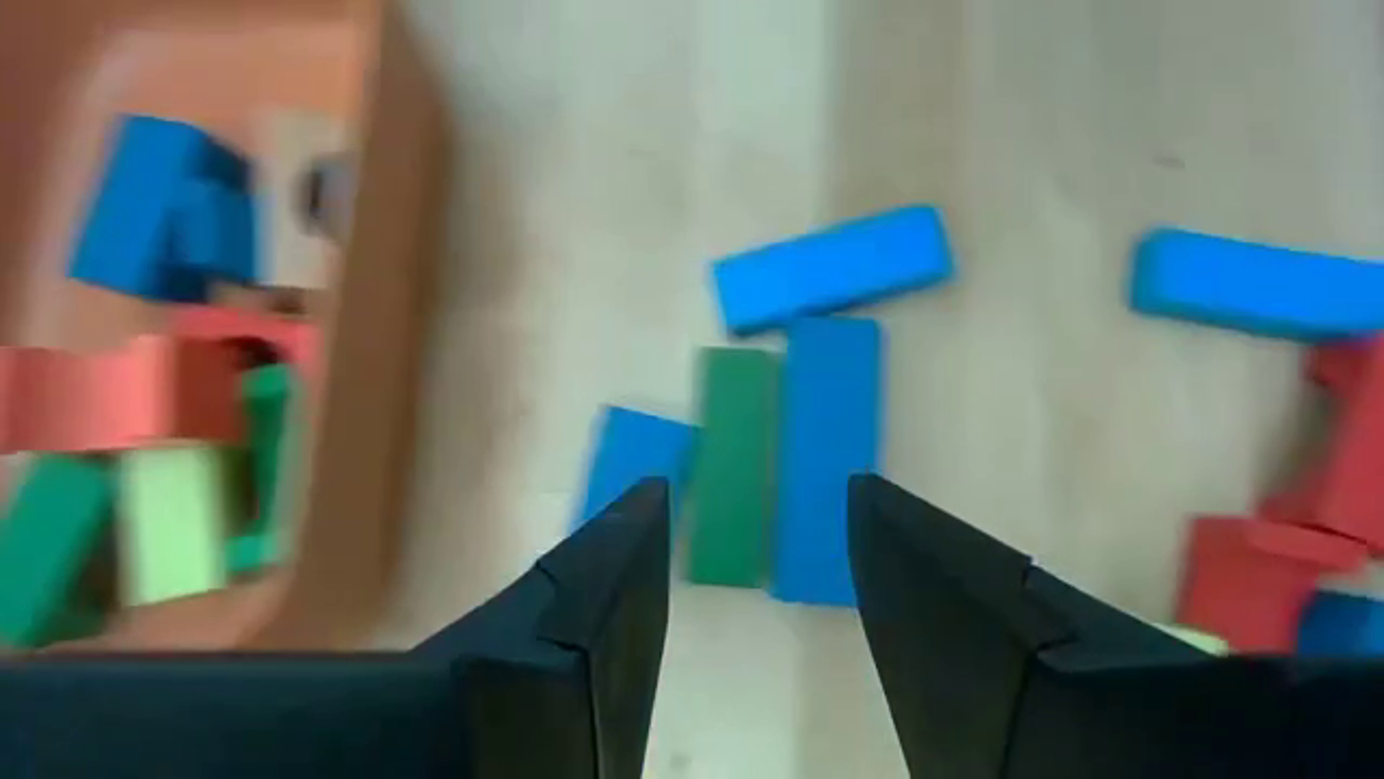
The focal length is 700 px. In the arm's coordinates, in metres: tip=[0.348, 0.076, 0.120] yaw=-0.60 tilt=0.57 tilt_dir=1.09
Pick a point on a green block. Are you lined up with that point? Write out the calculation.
Green block: pixel (732, 466)
Going straight down, the gripper lands at: (759, 533)
Gap right in the picture ≈ -0.008 m
Gap up in the picture ≈ 0.021 m
Picture right, in the arm's axes = (cos(yaw), sin(yaw)) = (cos(-0.60), sin(-0.60)) = (0.825, -0.565)
Picture up, in the arm's axes = (-sin(yaw), cos(yaw)) = (0.565, 0.825)
Move = gap right · picture right + gap up · picture up = -0.008 · (0.825, -0.565) + 0.021 · (0.565, 0.825) = (0.005, 0.022) m
Goal = tip + move = (0.348, 0.076) + (0.005, 0.022) = (0.353, 0.098) m
Distance to move = √(0.005² + 0.022²) = 0.023 m
Lined up (within 0.02 m)? 0.023 ≥ 0.02, so no
